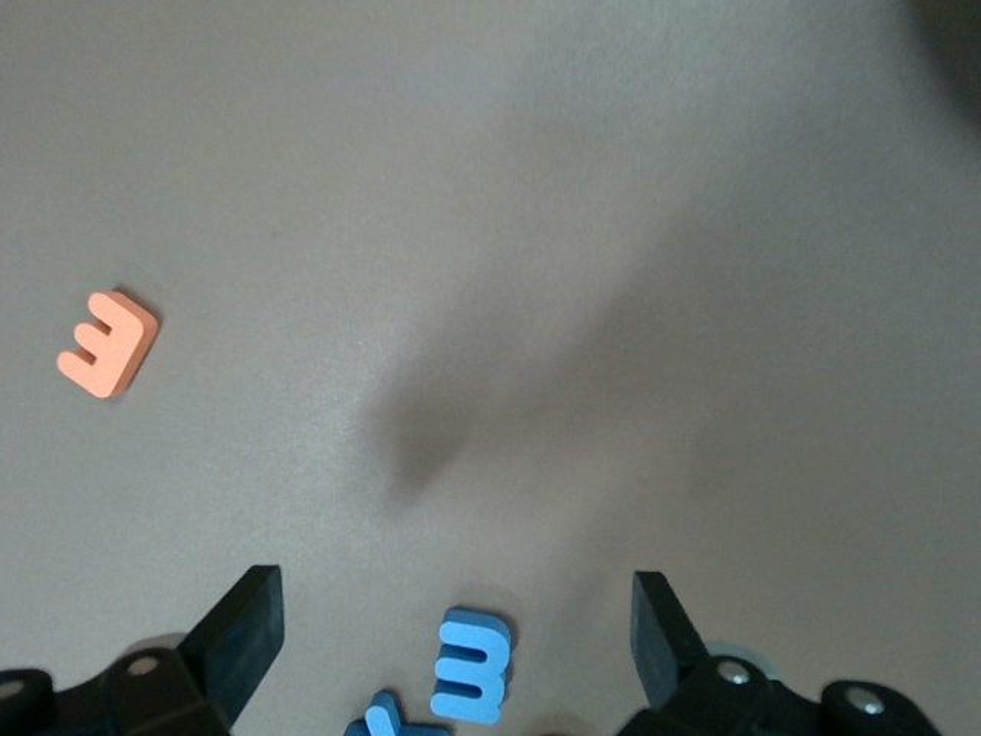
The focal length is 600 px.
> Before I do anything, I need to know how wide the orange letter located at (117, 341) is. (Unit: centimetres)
2.2 centimetres
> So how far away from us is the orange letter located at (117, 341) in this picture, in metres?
0.187 metres
